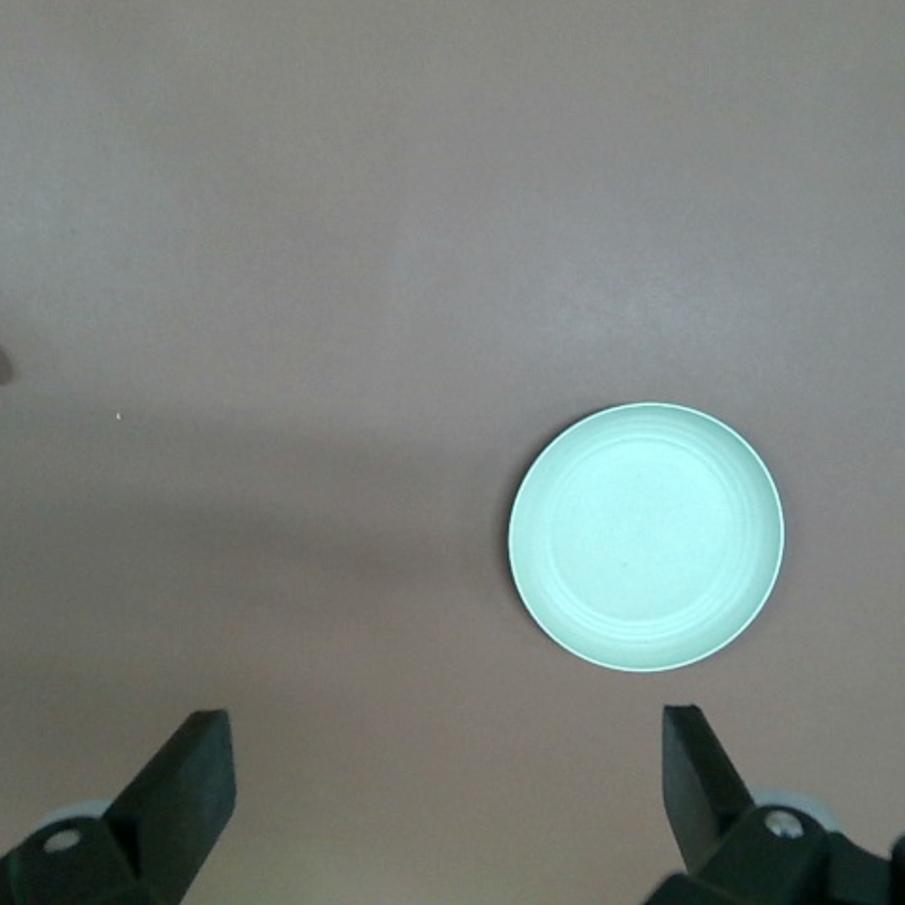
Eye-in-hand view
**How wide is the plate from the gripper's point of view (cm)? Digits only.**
22.5

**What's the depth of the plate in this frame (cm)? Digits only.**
60.8

